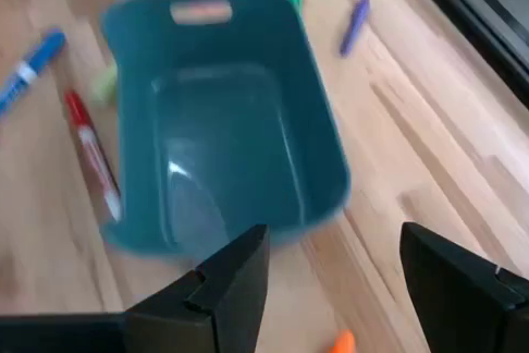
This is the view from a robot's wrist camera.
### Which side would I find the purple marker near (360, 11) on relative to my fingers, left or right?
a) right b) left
a)

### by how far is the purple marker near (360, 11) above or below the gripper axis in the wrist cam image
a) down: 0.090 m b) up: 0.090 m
b)

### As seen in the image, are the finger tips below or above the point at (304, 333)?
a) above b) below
a)

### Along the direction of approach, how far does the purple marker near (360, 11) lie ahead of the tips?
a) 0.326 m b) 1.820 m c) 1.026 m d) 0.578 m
a)

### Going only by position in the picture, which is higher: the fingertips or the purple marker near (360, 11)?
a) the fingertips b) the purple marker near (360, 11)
b)

